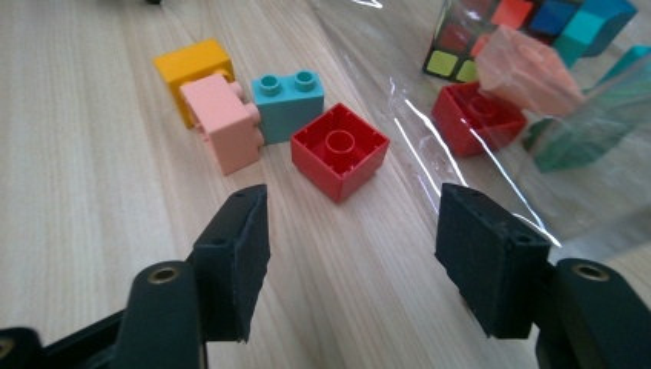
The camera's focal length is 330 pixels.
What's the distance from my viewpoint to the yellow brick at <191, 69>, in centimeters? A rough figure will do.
around 15 cm
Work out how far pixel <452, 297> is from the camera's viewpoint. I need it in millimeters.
around 134 mm
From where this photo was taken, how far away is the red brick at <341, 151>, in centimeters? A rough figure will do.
around 16 cm
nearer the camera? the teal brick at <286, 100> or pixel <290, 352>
pixel <290, 352>
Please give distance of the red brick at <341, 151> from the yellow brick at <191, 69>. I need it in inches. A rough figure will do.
around 3 in
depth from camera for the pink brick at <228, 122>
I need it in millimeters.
around 136 mm
